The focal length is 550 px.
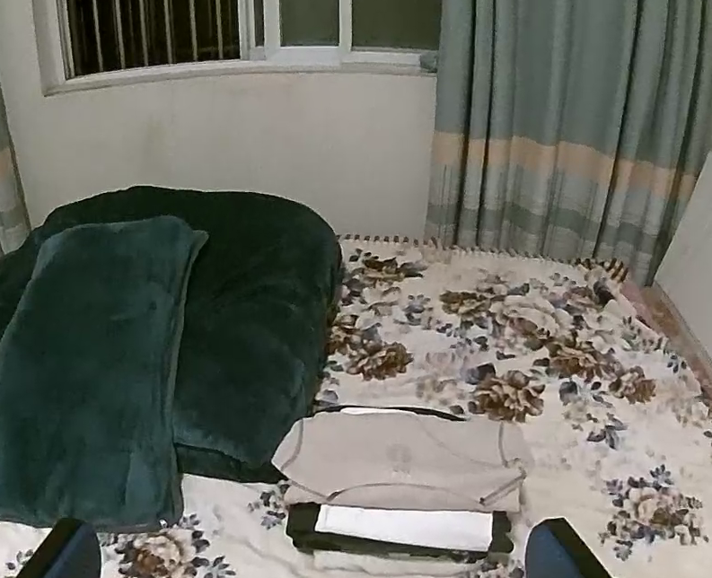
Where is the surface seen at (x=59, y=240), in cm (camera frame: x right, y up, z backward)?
(-65.0, 12.3, -110.1)

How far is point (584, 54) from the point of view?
4.811ft

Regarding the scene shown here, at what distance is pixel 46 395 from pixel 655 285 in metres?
1.76

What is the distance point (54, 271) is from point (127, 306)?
208mm

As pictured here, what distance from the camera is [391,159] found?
177.3cm

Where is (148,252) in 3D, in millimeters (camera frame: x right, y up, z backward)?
(-418, 81, -1069)

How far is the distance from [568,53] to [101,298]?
4.670 feet

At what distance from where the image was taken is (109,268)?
102.5 centimetres

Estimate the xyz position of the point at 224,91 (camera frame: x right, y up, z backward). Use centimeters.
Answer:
(-41.9, 66.4, -172.2)

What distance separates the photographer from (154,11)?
70.47 inches

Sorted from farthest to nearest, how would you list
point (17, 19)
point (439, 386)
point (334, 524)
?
point (17, 19) → point (439, 386) → point (334, 524)

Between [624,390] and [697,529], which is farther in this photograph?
[624,390]

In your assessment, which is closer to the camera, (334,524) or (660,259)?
(334,524)

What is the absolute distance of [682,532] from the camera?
78.7 cm

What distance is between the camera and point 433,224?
70.70 inches

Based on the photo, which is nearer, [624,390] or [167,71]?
[624,390]

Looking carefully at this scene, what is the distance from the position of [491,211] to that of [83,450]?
1.38 metres

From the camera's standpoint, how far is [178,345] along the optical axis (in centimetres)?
97.1

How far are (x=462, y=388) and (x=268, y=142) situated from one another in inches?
43.22

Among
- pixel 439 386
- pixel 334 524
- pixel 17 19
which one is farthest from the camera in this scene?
pixel 17 19

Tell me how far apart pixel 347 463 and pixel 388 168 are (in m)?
1.25

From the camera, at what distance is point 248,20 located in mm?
1730

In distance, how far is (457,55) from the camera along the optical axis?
1502 mm
